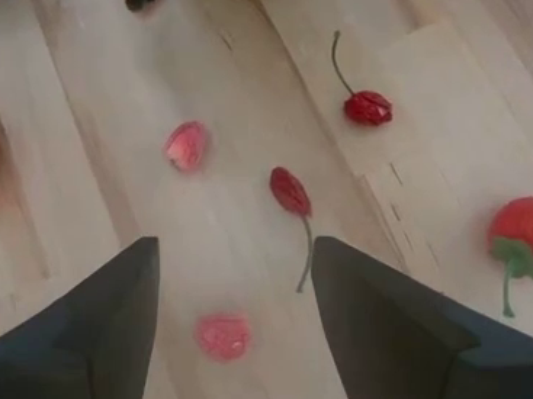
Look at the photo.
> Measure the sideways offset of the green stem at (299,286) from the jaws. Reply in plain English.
My estimate is 4.4 cm to the right.
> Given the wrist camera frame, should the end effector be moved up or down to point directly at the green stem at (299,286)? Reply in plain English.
Camera frame says down.
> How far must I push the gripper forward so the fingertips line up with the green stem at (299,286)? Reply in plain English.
About 12.2 cm.
